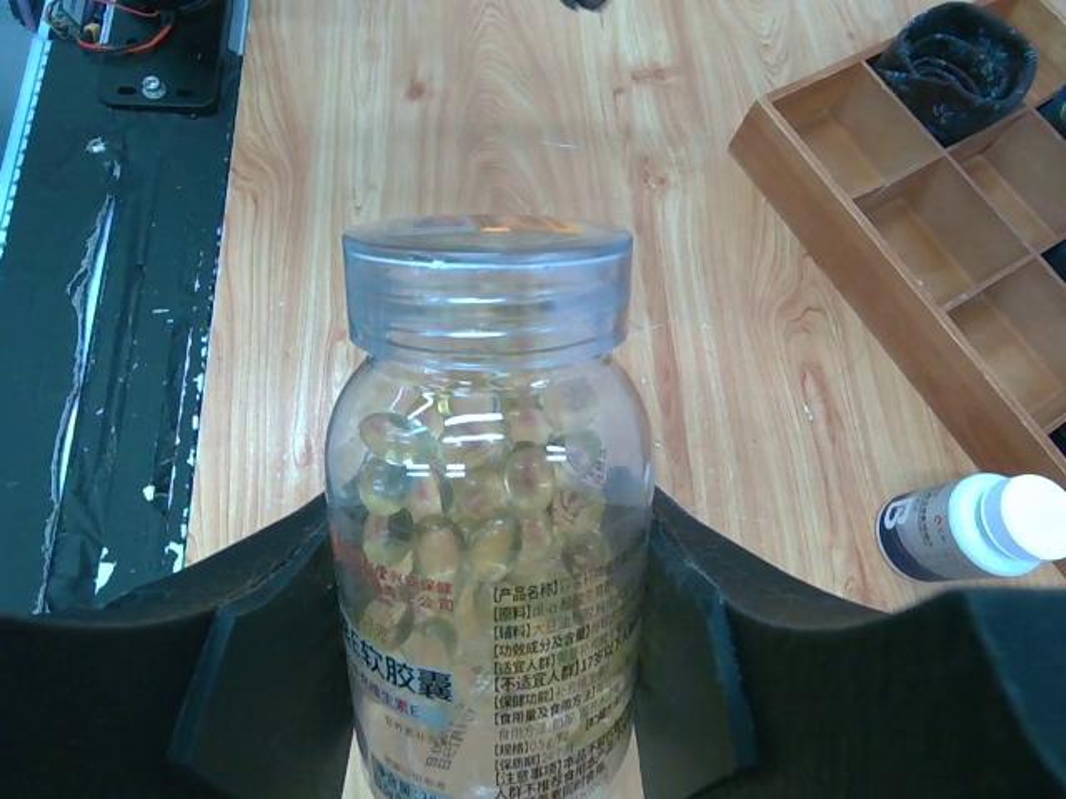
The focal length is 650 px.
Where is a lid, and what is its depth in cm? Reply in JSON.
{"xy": [487, 290], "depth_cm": 7.3}
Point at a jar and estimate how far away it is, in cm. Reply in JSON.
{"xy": [490, 483], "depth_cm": 7.6}
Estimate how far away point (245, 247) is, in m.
0.39
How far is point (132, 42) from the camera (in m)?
0.42
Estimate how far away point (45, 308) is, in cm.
35.8
